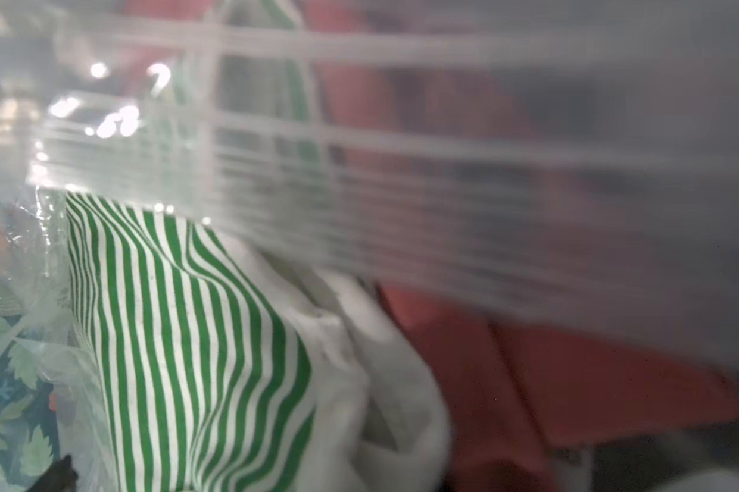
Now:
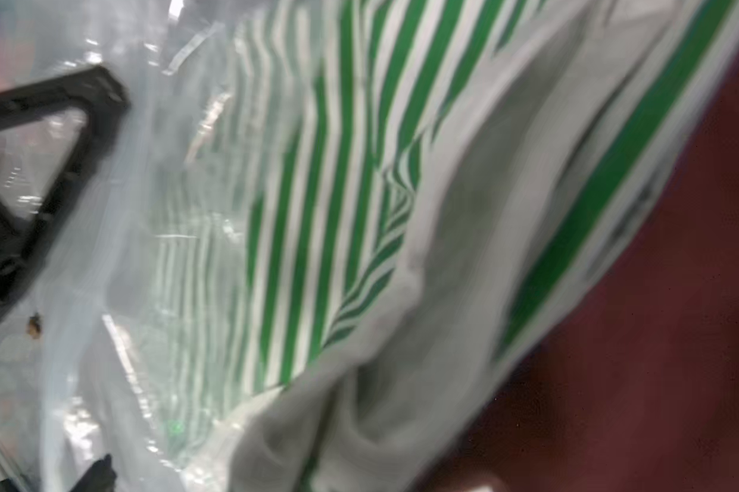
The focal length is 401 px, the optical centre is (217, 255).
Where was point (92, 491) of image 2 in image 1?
on the gripper
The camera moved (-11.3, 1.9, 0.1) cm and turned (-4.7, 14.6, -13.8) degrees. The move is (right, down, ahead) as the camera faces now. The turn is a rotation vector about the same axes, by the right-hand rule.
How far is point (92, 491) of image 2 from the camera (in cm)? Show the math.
In image 1: it moves with the camera, so can't triangulate
Depth by eye ≈ 9.1 cm
